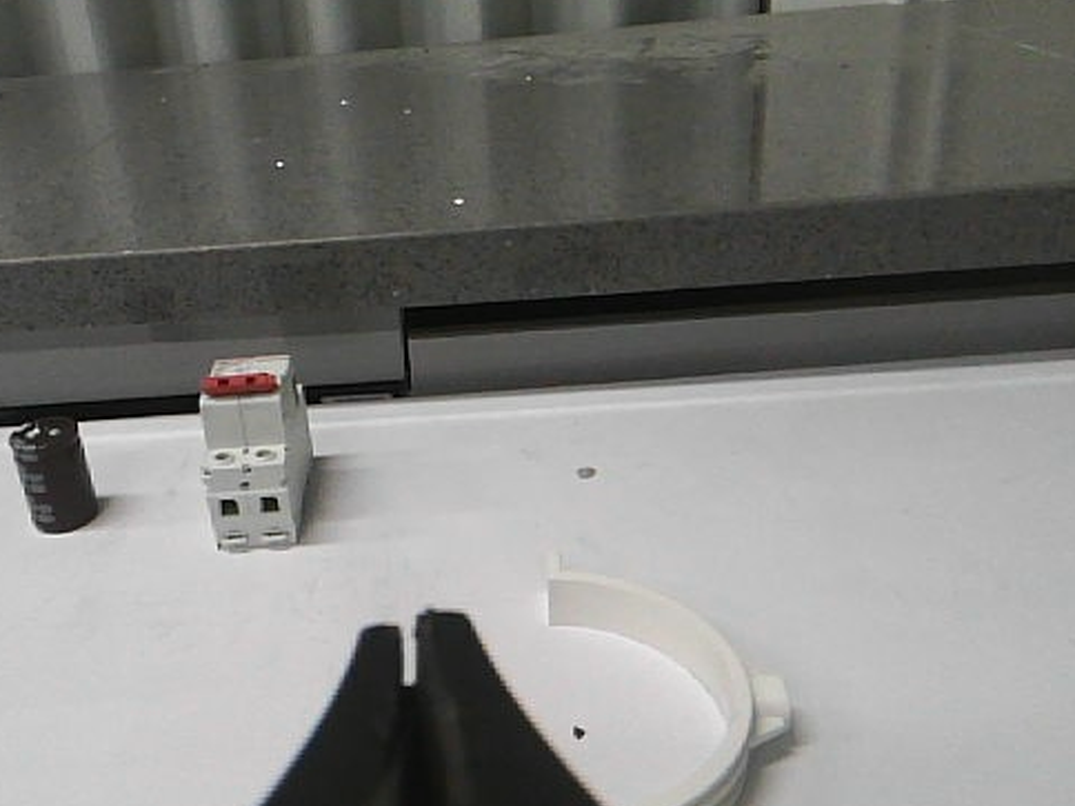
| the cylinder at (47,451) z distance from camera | 48.7 cm |
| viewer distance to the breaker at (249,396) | 46.2 cm |
